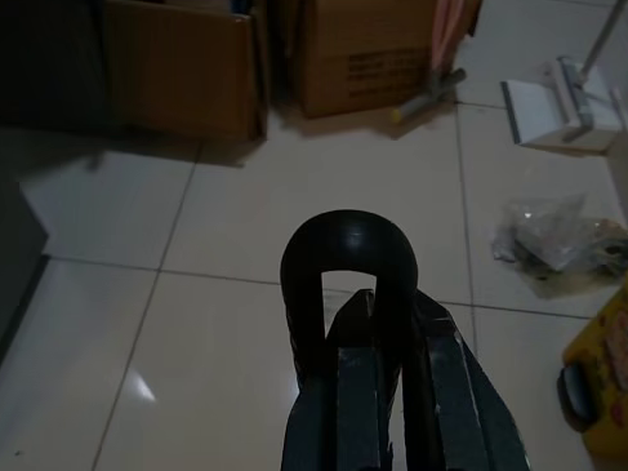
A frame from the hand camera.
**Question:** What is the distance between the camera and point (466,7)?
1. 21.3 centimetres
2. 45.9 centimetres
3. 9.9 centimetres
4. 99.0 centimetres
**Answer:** 4.

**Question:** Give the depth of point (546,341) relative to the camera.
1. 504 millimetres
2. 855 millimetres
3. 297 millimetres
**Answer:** 2.

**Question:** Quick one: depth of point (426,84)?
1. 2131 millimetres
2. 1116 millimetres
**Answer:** 2.

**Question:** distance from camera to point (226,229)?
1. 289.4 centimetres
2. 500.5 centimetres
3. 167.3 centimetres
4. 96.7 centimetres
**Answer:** 4.

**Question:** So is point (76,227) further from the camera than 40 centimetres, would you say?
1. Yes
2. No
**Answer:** 1.

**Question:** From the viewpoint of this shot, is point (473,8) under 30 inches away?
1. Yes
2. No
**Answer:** 2.

